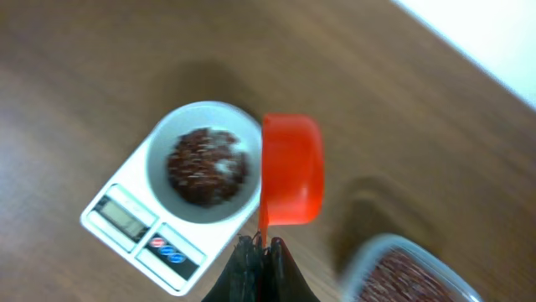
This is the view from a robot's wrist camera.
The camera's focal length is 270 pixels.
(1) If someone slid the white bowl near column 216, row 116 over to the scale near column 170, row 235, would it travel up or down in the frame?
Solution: down
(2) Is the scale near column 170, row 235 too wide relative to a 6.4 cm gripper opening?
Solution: yes
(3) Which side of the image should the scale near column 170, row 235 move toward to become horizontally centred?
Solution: right
